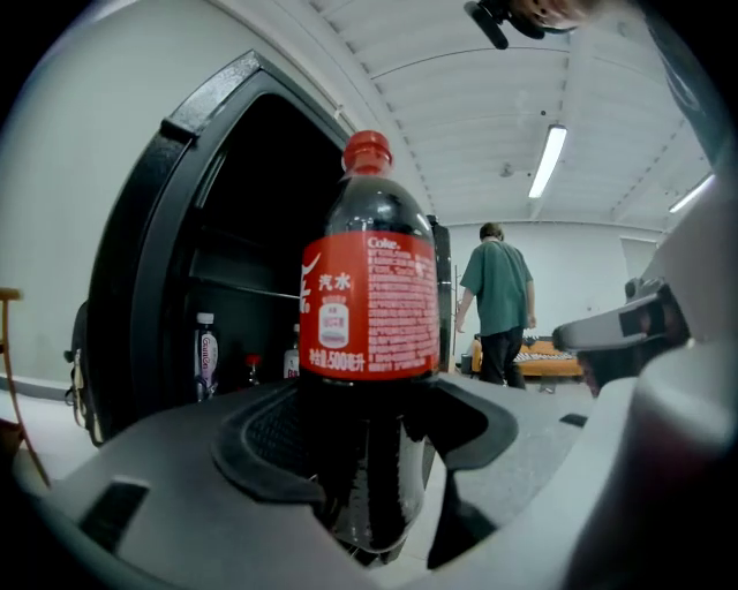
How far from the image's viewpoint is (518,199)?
92.74 inches

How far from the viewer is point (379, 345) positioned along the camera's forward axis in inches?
2.75

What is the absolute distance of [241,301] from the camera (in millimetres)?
326

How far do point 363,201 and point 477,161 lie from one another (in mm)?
2957

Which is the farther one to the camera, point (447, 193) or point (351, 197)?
point (447, 193)

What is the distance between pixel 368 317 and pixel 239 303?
374 millimetres

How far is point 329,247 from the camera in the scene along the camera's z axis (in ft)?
0.261

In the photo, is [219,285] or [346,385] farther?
[219,285]

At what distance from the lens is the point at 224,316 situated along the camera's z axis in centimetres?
29.1

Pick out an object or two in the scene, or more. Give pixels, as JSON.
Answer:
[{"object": "green shirt", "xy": [498, 287]}]

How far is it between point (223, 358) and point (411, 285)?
0.397 meters

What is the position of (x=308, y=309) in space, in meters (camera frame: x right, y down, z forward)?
(-0.030, 0.009, 0.083)

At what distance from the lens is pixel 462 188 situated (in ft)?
8.232

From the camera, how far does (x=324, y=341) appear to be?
0.074 metres

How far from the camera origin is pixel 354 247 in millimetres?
76

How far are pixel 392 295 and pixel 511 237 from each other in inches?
159.10

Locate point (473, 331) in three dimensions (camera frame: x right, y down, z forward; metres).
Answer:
(1.970, 0.747, 2.970)

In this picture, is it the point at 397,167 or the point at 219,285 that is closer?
the point at 219,285
